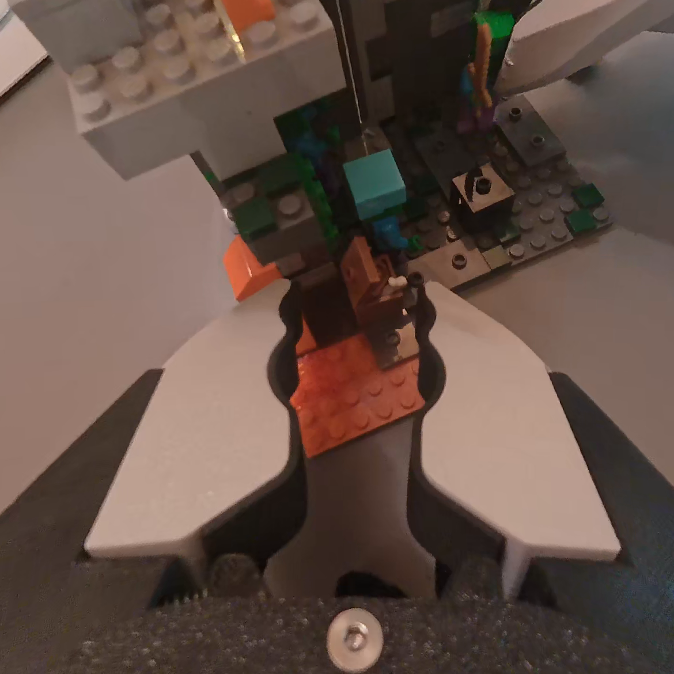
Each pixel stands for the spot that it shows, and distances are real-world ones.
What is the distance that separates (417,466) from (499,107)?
0.157m

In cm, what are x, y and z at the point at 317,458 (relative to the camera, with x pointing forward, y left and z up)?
(15.1, 0.5, -3.9)

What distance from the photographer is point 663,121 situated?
0.169 metres

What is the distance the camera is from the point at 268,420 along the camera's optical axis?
8.2 centimetres

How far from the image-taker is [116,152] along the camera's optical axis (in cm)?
8.5

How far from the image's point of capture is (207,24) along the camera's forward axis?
0.082 meters

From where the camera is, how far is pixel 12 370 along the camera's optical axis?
0.184m

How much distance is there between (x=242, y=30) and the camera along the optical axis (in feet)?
0.266

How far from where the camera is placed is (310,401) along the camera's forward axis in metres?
0.155

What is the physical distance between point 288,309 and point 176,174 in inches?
4.71

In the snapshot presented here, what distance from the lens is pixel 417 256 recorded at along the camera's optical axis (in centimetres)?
16.4

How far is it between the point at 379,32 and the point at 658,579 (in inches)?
6.12

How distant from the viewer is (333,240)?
131 millimetres

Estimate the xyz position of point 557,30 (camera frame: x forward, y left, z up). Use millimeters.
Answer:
(123, -62, 86)

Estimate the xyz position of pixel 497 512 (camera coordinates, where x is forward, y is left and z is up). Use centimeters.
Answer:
(6.6, -2.3, -2.5)
